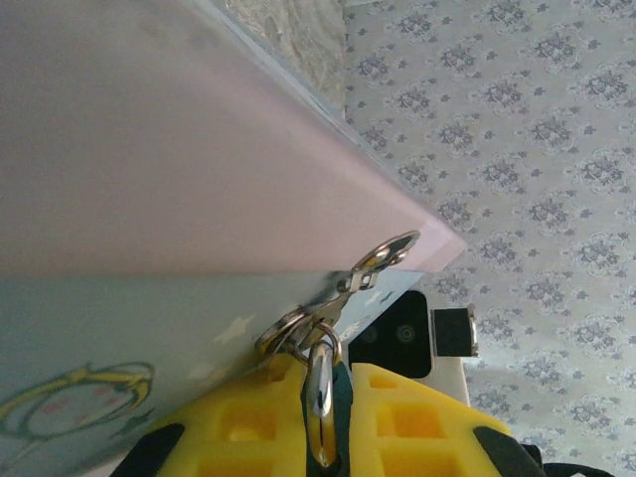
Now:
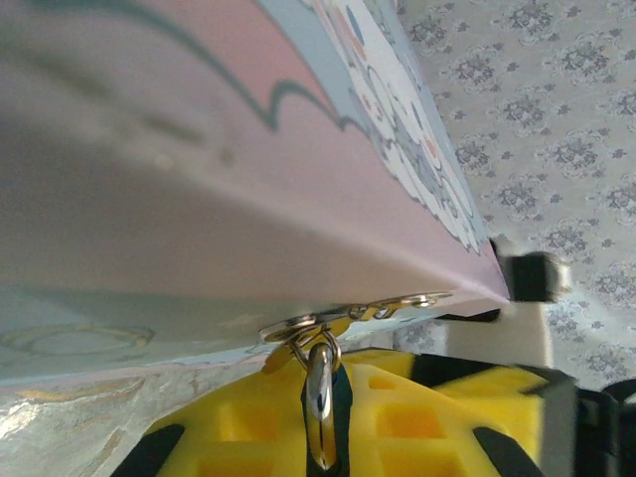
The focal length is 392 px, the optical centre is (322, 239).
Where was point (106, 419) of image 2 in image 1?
out of view
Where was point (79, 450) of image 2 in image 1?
out of view
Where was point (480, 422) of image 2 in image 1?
on the gripper
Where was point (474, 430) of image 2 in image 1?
on the gripper
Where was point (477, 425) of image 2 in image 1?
on the gripper
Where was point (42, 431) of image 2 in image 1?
out of view
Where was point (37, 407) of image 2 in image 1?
out of view
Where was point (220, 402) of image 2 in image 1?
on the gripper
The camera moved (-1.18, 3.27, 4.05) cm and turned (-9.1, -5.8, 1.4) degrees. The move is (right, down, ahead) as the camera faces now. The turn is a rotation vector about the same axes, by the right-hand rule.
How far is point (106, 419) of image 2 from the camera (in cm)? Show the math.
In image 1: out of view, so can't triangulate
Depth by eye: about 14.8 cm
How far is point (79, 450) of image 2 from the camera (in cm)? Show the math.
In image 1: out of view, so can't triangulate
Depth by eye: about 13.9 cm
